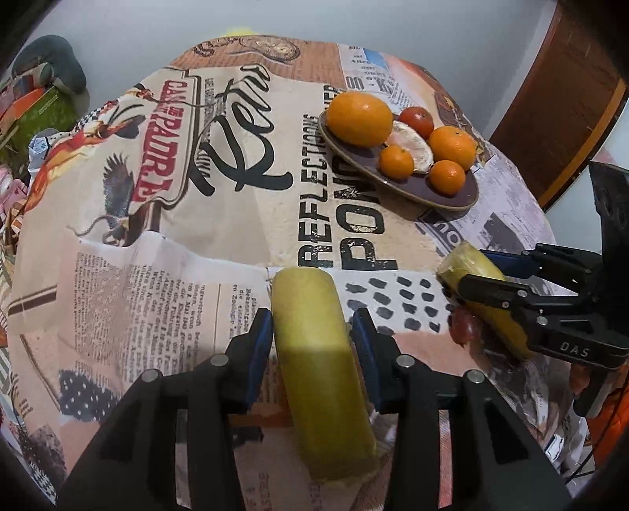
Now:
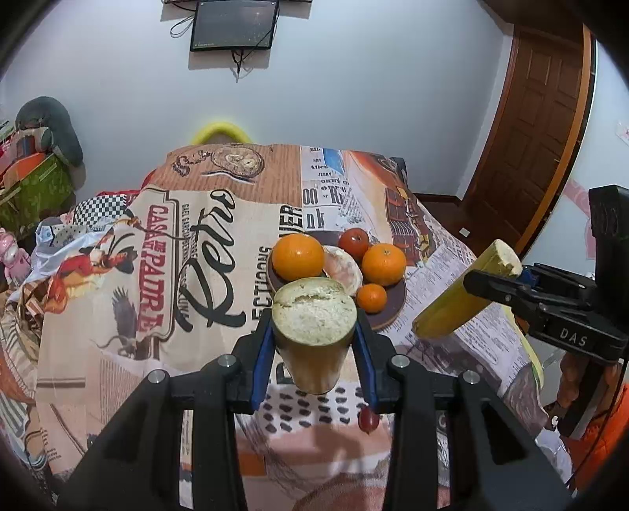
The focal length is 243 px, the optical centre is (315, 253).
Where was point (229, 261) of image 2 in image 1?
[266, 124]
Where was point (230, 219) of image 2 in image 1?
[265, 89]
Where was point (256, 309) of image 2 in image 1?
[307, 169]
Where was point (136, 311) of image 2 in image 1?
[134, 178]
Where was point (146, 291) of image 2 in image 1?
[151, 152]
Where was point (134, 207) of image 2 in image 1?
[145, 82]
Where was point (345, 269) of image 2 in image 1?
[412, 143]
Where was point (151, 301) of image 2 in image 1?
[157, 164]
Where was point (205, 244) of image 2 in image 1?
[236, 104]
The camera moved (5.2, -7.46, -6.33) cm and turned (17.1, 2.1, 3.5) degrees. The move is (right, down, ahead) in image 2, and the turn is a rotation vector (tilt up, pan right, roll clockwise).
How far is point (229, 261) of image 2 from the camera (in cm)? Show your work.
Match in image 1: (266, 124)
Lens distortion: too large to triangulate
Depth: about 32.6 cm
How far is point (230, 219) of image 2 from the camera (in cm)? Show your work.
Match in image 1: (265, 89)
Lens distortion: too large to triangulate
Depth: about 38.6 cm
